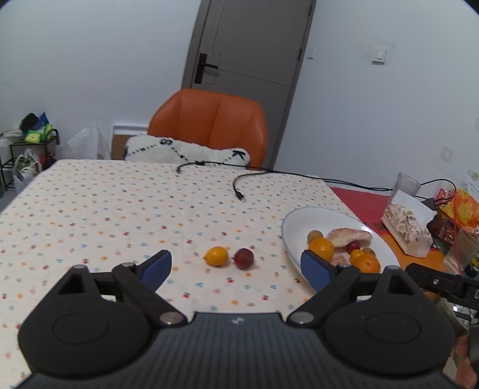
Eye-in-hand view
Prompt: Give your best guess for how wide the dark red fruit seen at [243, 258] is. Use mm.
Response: Looks like 26 millimetres.

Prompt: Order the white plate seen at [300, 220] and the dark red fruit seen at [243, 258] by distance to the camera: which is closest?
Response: The closer one is the dark red fruit.

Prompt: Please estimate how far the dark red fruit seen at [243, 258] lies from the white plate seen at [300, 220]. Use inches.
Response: Around 5.2 inches.

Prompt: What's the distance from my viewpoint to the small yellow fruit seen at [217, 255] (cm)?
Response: 26.3 centimetres from the camera.

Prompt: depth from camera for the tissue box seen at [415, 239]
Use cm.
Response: About 35.6 centimetres from the camera.

